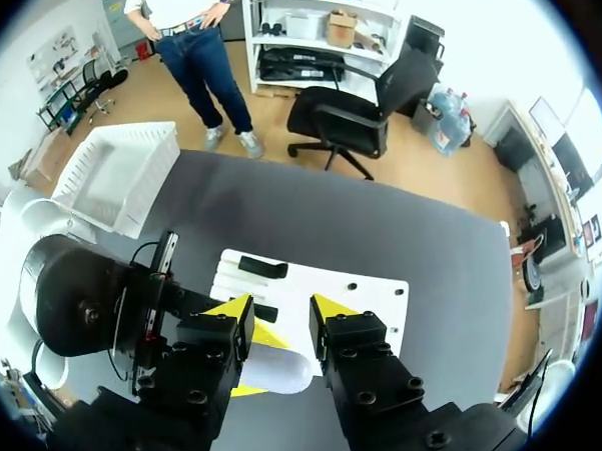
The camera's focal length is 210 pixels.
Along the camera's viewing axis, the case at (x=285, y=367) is 0.100 metres out.
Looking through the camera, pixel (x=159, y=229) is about 0.318 metres away.
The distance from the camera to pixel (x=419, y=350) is 0.265 metres.
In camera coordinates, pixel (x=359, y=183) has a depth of 0.386 metres.
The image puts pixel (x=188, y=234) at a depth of 0.320 metres.
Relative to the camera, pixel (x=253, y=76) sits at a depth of 1.528 metres.
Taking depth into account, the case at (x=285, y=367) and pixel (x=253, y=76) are 2.055 metres apart.
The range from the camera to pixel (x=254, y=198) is 0.356 metres.
